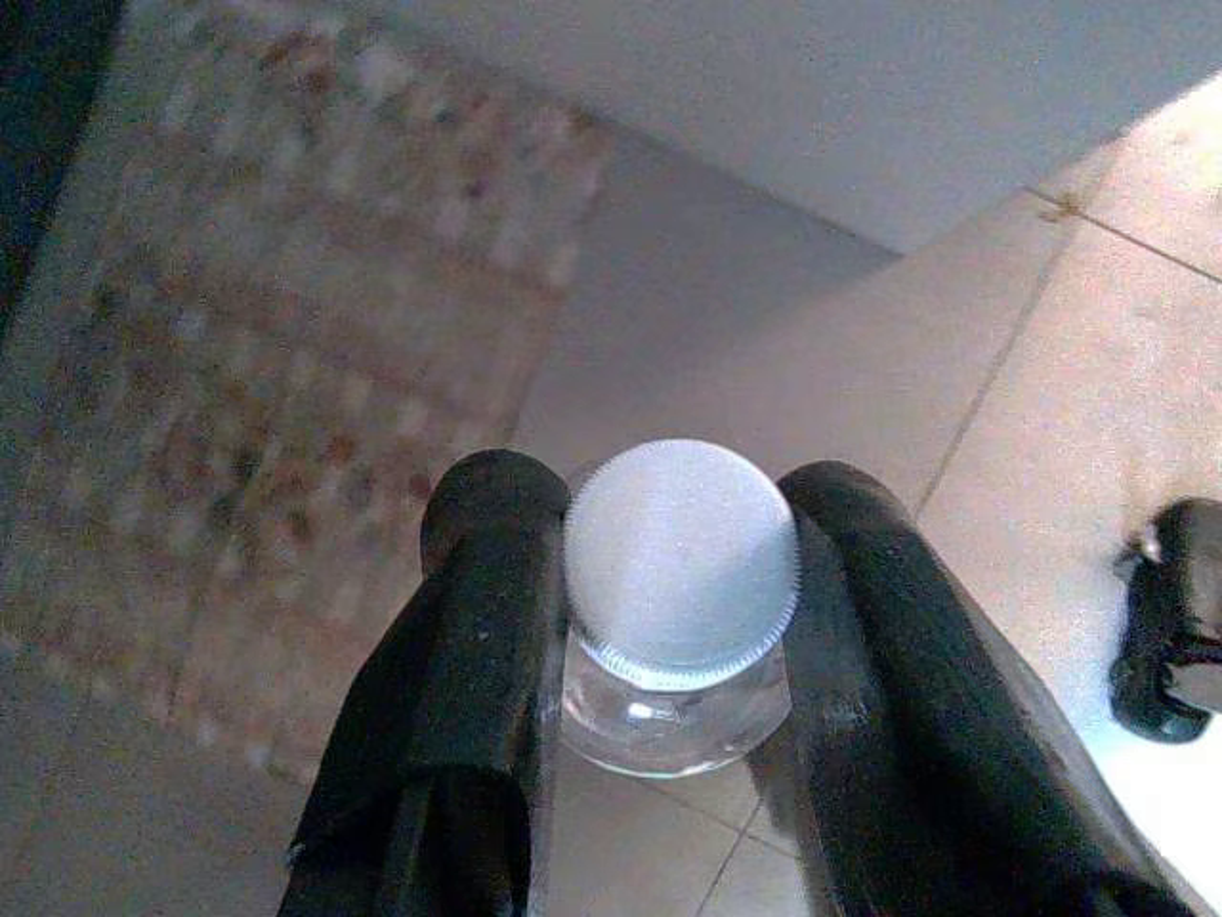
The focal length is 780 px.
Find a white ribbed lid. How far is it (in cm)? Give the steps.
Pixel: (680, 533)
Endpoints: (681, 440), (681, 690)
Size in pixels = 690 - 440 = 250 px
Actual size ≈ 2.8 cm
Depth = focal length · actual size / size in pixels = 780 · 2.8 / 250 = 8.7 cm
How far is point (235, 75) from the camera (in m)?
0.679
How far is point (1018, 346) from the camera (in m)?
0.651
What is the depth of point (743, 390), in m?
0.670
